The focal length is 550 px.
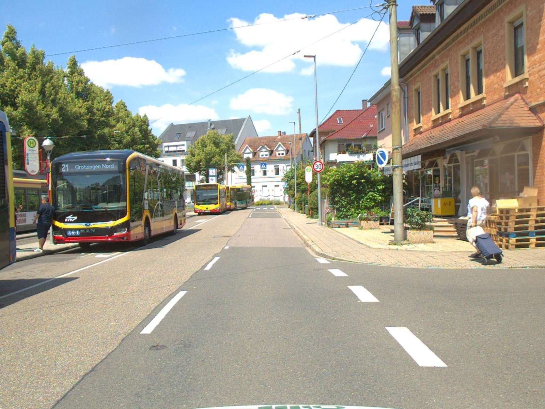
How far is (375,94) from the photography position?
3404cm

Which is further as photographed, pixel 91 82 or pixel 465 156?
pixel 91 82

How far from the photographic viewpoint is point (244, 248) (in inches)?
718

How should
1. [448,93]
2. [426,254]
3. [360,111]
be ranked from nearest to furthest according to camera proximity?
[426,254] → [448,93] → [360,111]

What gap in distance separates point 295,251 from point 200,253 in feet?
9.74

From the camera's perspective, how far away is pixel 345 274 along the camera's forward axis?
1092 cm

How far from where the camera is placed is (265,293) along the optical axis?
8.66 meters

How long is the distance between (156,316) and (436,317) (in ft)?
11.9

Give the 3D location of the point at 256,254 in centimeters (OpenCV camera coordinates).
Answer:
(-46, 139, 1598)

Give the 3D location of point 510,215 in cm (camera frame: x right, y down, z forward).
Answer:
(623, 28, 1438)

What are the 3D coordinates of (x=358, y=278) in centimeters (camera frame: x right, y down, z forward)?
(162, 133, 1032)

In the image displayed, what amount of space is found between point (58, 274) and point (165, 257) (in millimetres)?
3848

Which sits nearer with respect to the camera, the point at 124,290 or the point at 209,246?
the point at 124,290

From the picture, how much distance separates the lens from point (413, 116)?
2764 centimetres

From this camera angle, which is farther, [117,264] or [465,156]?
[465,156]

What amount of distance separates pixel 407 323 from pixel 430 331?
1.46ft

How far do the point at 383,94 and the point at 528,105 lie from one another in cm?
1799

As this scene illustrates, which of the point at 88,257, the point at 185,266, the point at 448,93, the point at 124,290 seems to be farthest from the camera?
the point at 448,93

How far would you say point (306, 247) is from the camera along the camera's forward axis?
1905 cm

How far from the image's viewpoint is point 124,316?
7329mm

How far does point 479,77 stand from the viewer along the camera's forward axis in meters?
19.6

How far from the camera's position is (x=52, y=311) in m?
7.84

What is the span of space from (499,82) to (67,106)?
35.0m
